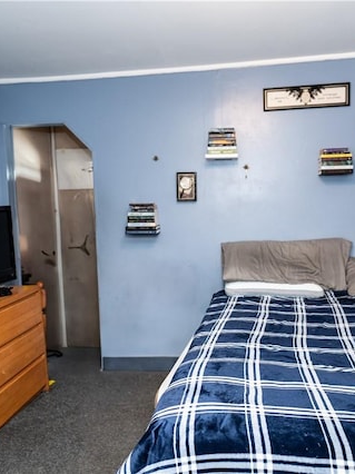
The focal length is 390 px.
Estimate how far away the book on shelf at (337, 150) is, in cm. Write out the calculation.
Opposite edges: (320, 151), (350, 150)
True size: about 22.5 cm
Size in the image = sqrt((350 - 320)^2 + (151 - 150)^2) = 30 px
Depth = focal length * true size / size in the image = 390 * 22.5 / 30 = 292.5 cm
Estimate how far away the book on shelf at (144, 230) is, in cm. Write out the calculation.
Opposite edges: (125, 230), (160, 230)
True size: about 28.5 cm
Size in the image = 160 - 125 = 35 px
Depth = focal length * true size / size in the image = 390 * 28.5 / 35 = 317.6 cm
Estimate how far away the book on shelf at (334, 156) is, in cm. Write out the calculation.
Opposite edges: (320, 156), (351, 155)
True size: about 23.9 cm
Size in the image = sqrt((351 - 320)^2 + (156 - 155)^2) = 31 px
Depth = focal length * true size / size in the image = 390 * 23.9 / 31 = 300.7 cm
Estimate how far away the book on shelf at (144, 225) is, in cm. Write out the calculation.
Opposite edges: (126, 225), (159, 225)
True size: about 27.1 cm
Size in the image = 159 - 126 = 33 px
Depth = focal length * true size / size in the image = 390 * 27.1 / 33 = 320.3 cm
